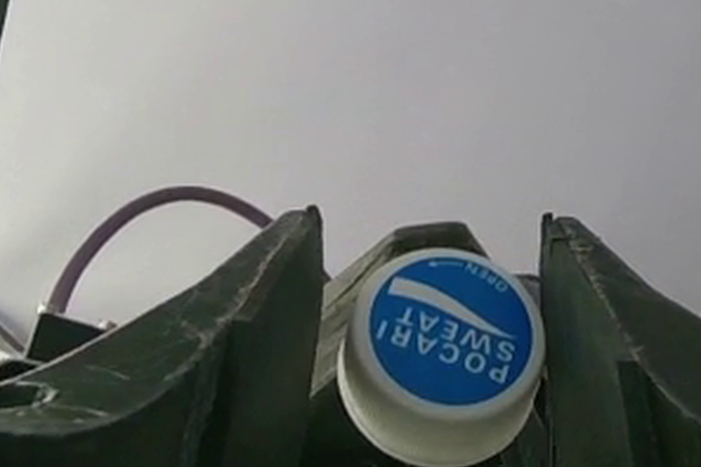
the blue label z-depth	13.1 centimeters
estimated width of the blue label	2.3 centimeters
